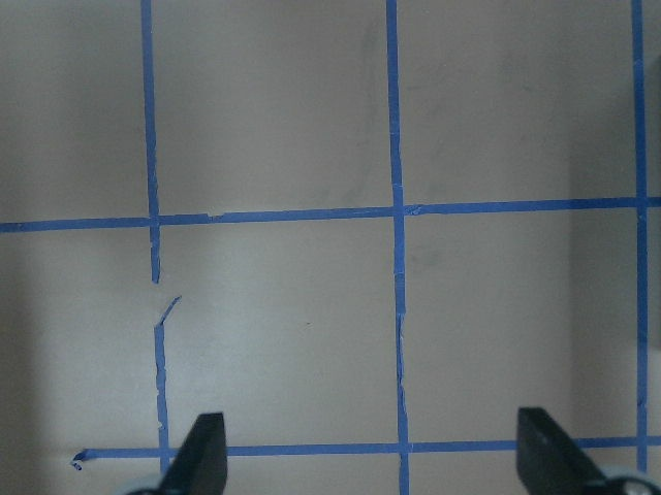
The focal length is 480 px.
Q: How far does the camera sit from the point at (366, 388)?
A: 48.7 cm
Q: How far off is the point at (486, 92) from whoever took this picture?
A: 47.0 cm
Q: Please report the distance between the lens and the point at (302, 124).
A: 47.7 cm
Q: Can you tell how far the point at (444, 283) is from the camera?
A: 48.0 cm
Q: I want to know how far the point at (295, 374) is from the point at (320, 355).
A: 3.3 cm
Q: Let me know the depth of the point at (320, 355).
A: 48.7 cm
